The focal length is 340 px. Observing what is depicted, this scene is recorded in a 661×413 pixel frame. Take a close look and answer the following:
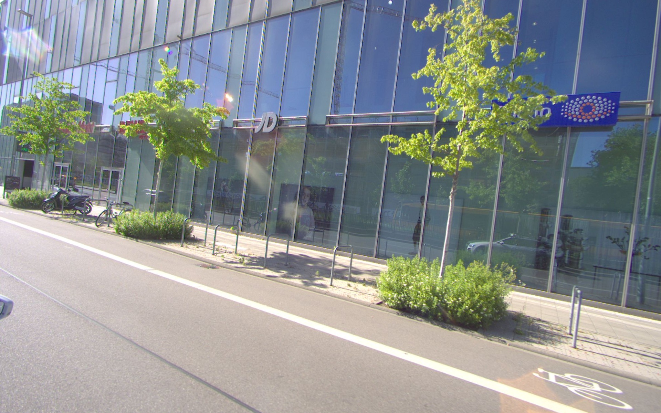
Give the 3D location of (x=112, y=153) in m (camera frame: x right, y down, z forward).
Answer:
(-13.34, -3.63, 20.66)

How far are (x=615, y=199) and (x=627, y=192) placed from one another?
27 centimetres

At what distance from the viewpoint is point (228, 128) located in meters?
15.6

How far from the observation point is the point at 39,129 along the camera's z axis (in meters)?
16.6

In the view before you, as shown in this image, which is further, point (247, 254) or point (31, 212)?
point (31, 212)

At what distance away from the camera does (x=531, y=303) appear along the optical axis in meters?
8.14

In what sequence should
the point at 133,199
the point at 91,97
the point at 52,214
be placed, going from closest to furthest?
the point at 52,214
the point at 133,199
the point at 91,97

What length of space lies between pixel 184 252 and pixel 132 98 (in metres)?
5.43

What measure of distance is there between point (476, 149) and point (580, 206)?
16.7 feet

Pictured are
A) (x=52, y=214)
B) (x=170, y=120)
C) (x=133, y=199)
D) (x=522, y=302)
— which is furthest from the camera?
(x=133, y=199)

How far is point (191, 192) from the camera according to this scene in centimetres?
1865

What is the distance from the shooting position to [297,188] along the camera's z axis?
48.2 ft

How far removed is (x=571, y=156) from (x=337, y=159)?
7084 centimetres

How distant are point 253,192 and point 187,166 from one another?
5260mm

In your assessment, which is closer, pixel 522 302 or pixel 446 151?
pixel 446 151

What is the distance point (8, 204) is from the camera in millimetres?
17221

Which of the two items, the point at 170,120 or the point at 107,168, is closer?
the point at 170,120

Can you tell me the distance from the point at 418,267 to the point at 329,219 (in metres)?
28.8

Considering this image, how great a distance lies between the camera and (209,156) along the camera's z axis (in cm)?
1238

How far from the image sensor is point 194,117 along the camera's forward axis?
1232 cm

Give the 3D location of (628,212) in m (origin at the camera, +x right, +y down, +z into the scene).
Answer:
(7.11, -0.07, 8.17)

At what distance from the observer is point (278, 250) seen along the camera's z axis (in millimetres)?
12106

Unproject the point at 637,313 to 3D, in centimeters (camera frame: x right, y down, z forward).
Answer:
(713, 220, 793)
